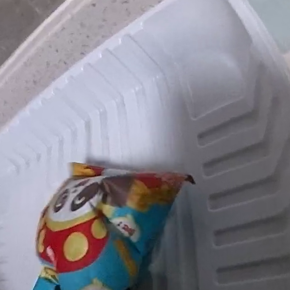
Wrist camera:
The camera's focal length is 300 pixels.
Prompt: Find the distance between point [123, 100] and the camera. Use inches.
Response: 7.1 inches

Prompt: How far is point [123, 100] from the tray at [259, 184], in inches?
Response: 3.9 inches

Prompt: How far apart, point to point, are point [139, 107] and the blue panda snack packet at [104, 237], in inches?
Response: 3.6 inches

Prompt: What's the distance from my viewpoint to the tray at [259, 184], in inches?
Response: 4.4 inches

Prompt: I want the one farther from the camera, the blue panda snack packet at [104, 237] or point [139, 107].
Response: point [139, 107]

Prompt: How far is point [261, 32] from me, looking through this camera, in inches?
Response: 4.0 inches

